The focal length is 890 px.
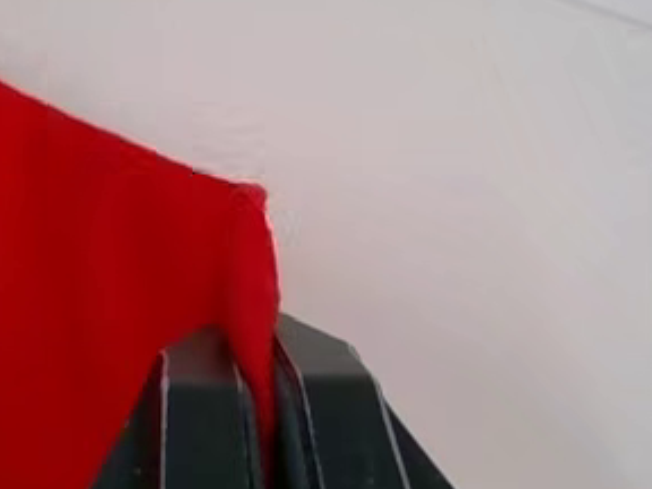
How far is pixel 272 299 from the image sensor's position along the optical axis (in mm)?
90

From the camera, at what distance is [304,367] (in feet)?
0.238

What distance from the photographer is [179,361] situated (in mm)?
74

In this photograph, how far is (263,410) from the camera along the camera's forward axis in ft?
0.237

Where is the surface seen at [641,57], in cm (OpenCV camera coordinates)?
(6.6, -3.9, 19.9)

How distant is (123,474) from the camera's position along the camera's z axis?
64mm

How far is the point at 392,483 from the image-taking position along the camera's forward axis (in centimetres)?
6.4

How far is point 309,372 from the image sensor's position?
0.235 feet

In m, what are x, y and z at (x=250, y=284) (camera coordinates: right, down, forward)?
(-0.008, 0.004, 0.093)

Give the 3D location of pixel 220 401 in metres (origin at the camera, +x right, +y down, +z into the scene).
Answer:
(-0.008, 0.012, 0.068)

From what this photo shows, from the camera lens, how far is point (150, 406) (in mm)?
69

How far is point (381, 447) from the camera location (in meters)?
0.066
